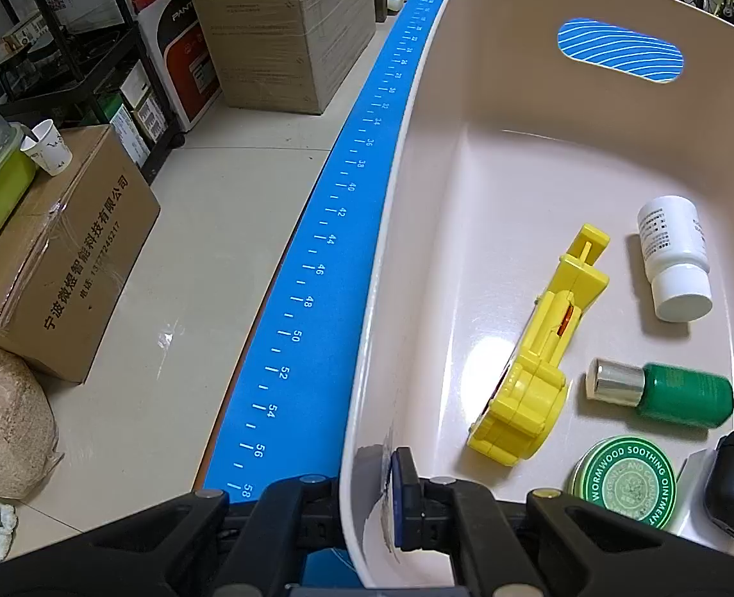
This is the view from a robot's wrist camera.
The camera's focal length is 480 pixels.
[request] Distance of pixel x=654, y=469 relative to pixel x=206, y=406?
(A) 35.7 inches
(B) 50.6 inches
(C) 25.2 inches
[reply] C
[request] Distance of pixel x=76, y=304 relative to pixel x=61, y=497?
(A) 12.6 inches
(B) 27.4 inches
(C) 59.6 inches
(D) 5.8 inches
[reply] A
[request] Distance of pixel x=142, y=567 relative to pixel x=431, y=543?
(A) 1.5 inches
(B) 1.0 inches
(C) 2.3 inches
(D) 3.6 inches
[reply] C
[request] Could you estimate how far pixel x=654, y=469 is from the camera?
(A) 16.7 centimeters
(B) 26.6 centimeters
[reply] A
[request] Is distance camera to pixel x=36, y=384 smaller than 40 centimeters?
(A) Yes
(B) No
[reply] B
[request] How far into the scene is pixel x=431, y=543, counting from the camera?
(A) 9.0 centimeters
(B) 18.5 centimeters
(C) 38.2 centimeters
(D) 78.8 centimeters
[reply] A
